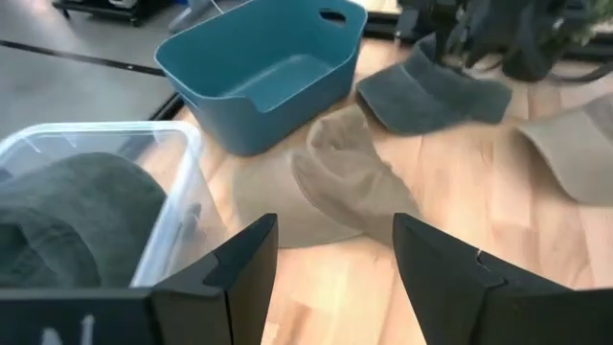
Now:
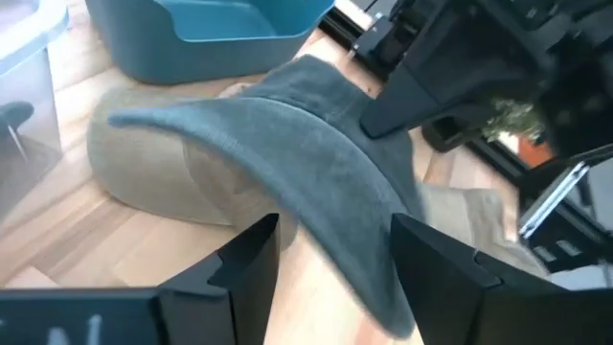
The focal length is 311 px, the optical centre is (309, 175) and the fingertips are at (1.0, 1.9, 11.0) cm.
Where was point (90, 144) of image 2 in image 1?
[240, 214]
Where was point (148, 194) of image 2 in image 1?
[296, 234]
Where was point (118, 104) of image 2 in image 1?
[244, 179]
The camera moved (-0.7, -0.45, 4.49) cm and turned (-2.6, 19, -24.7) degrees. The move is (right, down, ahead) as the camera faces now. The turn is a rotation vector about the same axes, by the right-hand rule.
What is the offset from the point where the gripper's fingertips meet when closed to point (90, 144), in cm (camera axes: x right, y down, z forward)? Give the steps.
Same point in image 1: (240, 214)
Lens distortion: small, but there's too little parallax to triangulate reliably
Depth ≈ 25.5 cm
Right of the camera ≈ -18.1 cm
Down from the camera ≈ -2.6 cm
From the fingertips = (right, down, depth) - fingertips = (-18.1, -2.6, 25.5) - (1.0, 1.9, 11.0) = (-19.1, -4.5, 14.5) cm
Between the fingers? no
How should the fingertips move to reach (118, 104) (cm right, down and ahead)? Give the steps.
Same point in image 1: (244, 179)
Lens distortion: small, but there's too little parallax to triangulate reliably
Depth ≈ 27.2 cm
Right of the camera ≈ -16.9 cm
Down from the camera ≈ -6.3 cm
From the fingertips = (right, down, depth) - fingertips = (-16.9, -6.3, 27.2) - (1.0, 1.9, 11.0) = (-17.9, -8.2, 16.2) cm
Between the fingers? no
